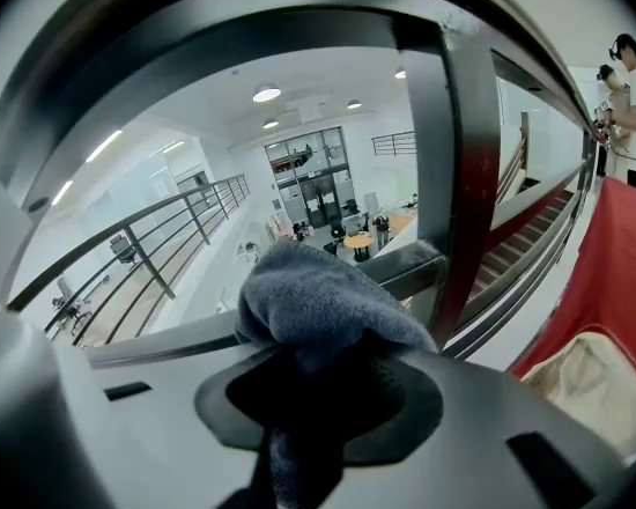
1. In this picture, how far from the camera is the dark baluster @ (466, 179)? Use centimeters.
11.1
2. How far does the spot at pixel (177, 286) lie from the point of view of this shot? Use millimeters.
1708
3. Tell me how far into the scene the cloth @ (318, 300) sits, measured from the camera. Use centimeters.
9.5
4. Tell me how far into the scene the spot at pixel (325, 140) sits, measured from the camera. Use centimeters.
699.2
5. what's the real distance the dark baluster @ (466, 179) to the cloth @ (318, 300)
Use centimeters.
15.0
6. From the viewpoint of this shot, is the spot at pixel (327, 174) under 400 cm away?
Nope.
